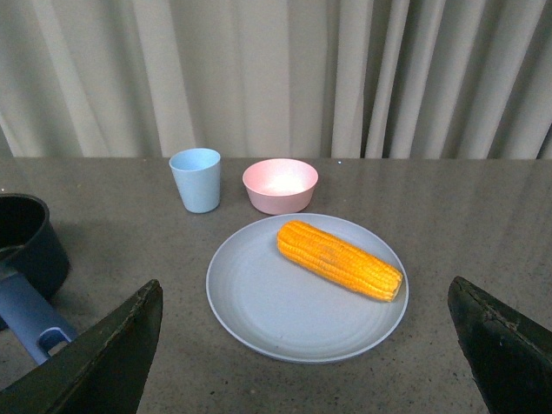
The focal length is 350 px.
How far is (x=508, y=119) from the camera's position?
2.223 feet

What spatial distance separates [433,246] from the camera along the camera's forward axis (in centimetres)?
47.8

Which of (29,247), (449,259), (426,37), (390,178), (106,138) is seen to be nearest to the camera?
(29,247)

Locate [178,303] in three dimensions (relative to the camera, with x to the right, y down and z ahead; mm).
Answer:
(-112, 111, 396)

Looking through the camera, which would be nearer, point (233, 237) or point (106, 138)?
point (233, 237)

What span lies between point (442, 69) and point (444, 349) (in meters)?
0.493

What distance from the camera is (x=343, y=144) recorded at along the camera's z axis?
2.287ft

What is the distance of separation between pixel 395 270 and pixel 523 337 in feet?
1.031

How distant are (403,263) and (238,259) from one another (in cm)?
21.4

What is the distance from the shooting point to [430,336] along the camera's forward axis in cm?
35.4

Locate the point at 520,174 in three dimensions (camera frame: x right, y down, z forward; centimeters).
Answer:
(47.3, -6.3, 66.5)

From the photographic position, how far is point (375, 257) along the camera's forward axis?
0.391 metres

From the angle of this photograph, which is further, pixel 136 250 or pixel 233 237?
pixel 136 250

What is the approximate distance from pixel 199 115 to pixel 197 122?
0.047 feet

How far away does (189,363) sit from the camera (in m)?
0.331

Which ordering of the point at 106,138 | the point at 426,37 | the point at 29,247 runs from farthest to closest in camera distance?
the point at 106,138 > the point at 426,37 > the point at 29,247

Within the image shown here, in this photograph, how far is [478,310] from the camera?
0.085m

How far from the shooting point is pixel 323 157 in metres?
0.740

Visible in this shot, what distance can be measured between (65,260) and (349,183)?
18.22 inches

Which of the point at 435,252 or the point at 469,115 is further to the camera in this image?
the point at 469,115

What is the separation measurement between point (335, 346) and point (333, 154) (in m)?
0.463

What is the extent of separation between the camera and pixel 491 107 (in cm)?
64.1

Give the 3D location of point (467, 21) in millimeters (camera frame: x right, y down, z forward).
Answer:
(311, -302, 560)
